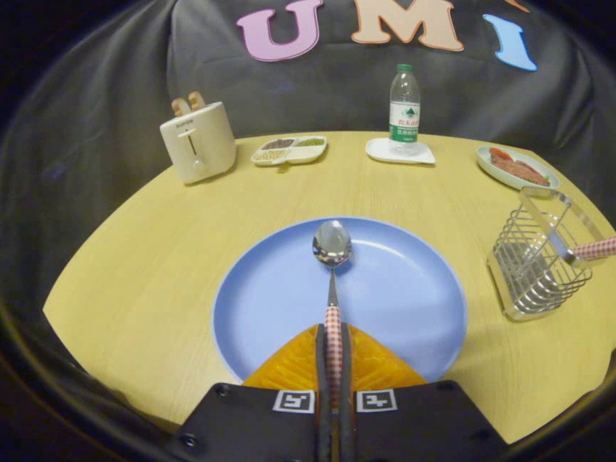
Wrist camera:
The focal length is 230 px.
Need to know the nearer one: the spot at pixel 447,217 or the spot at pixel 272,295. The spot at pixel 272,295 sits closer.
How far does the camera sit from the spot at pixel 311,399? Looks like 2.4 in.
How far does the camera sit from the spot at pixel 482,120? About 20.2 in.
